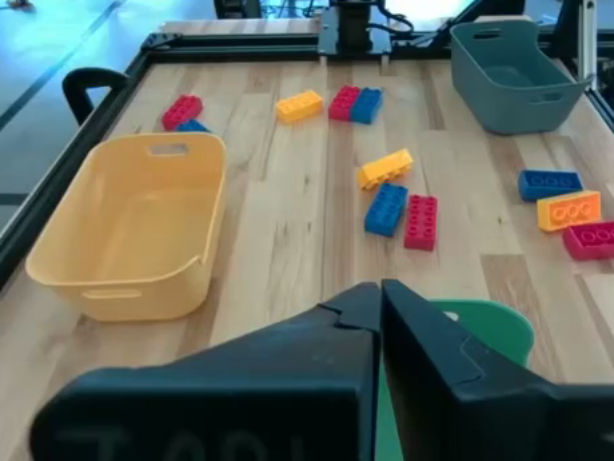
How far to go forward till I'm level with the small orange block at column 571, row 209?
34.3 cm
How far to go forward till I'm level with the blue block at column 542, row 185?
37.8 cm
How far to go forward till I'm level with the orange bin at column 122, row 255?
31.5 cm
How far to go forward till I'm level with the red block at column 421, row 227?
32.7 cm
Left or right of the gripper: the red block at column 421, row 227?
right
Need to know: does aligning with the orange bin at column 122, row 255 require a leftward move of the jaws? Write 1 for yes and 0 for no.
1
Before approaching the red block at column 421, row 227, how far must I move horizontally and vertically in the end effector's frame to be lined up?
7.5 cm right, 10.2 cm down
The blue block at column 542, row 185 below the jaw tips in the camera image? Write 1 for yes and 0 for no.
0
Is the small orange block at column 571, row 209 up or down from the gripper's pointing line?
down
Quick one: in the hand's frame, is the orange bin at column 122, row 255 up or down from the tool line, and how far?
13.0 cm down
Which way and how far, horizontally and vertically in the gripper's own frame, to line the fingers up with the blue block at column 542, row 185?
22.0 cm right, 6.9 cm down
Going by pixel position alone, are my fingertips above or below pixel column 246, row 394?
above
